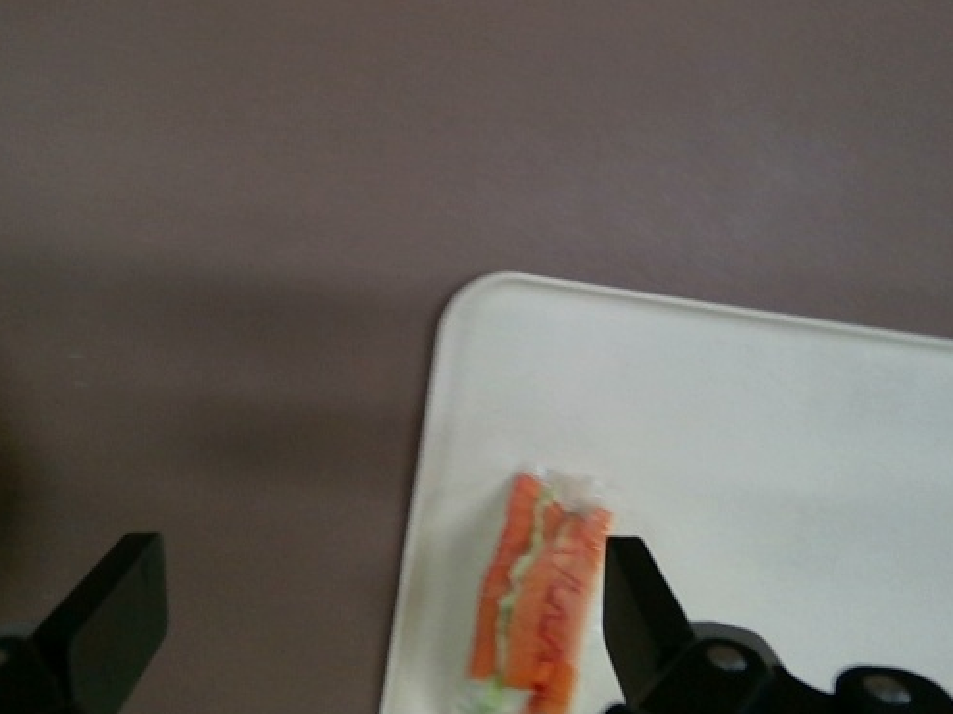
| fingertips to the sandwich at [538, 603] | 17 centimetres |
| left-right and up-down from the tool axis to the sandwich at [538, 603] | 5 centimetres to the right, 9 centimetres down |
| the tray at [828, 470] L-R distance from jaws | 20 centimetres to the right |
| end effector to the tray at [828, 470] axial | 19 centimetres |
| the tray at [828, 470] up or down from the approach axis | down |
